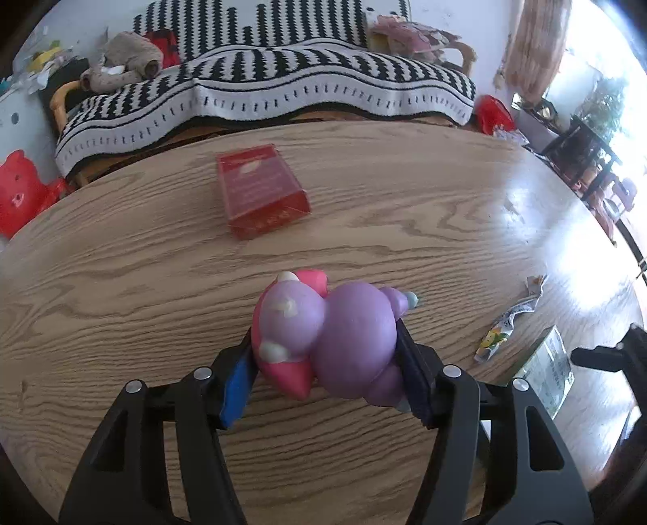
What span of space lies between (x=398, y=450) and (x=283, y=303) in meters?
0.099

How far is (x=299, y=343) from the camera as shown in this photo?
89 mm

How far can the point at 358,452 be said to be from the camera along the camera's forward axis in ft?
0.319

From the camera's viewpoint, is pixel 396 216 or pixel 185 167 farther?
pixel 185 167

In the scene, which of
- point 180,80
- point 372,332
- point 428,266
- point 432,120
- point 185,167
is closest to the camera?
point 372,332

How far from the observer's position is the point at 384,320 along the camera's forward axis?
94 millimetres

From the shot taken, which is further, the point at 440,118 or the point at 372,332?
the point at 440,118

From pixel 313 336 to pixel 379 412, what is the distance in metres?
0.063

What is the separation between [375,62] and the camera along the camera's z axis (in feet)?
2.001

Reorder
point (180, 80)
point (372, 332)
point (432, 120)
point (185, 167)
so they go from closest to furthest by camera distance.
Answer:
point (372, 332), point (185, 167), point (180, 80), point (432, 120)

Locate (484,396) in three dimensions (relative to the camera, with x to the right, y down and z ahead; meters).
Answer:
(0.054, 0.046, 0.062)

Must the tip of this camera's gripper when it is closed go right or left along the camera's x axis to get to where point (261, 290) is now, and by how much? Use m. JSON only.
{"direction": "left", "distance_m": 0.039}

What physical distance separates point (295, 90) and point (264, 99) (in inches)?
3.85

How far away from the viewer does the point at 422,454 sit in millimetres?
95

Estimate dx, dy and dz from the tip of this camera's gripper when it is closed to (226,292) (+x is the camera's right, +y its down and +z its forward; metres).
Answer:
(-0.061, -0.015, 0.016)

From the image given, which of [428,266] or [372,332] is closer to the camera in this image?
[372,332]

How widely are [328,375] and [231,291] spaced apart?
0.087 meters

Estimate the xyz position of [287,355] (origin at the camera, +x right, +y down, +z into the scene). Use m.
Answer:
(-0.014, 0.036, 0.089)

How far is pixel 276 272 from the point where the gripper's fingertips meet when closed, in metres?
0.049

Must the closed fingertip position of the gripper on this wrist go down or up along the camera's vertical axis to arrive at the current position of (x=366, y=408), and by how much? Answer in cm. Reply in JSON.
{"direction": "down", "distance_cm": 4.2}

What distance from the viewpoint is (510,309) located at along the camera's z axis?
5.43 inches

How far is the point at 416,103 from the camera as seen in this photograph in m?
0.708

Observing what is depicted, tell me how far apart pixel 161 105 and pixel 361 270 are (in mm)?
756

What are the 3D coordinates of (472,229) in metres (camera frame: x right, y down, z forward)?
(0.133, -0.029, 0.195)

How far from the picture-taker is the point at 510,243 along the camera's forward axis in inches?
7.50

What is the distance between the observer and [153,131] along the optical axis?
1.777 feet

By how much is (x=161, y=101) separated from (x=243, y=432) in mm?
800
